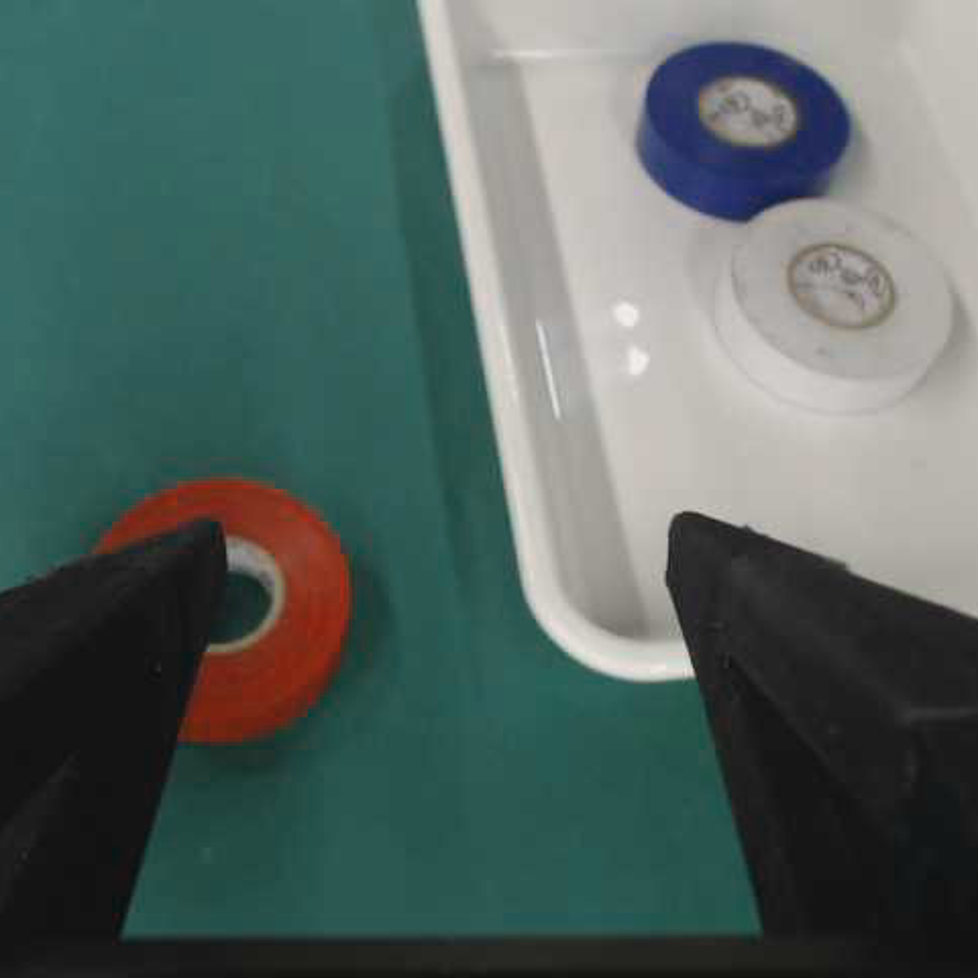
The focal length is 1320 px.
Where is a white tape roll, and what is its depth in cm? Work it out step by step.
Position in the image: (834, 314)
Edges: (731, 257), (935, 359)
Apparent span = sqrt((935 - 731)**2 + (359 - 257)**2) = 228 px
True span ~ 7.4 cm
Depth = focal length * true span / apparent span = 1320 * 7.4 / 228 = 42.8 cm
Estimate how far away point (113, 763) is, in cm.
12.8
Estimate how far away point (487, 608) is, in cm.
39.5
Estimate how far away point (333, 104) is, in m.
0.49
